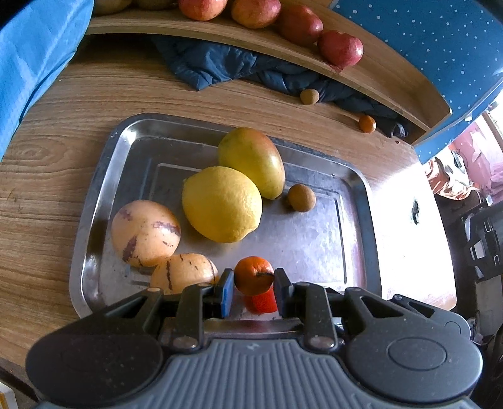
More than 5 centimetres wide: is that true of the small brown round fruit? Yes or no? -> No.
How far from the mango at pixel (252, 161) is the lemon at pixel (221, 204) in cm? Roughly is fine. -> 5
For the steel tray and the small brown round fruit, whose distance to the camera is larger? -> small brown round fruit
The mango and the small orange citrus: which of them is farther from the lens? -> mango
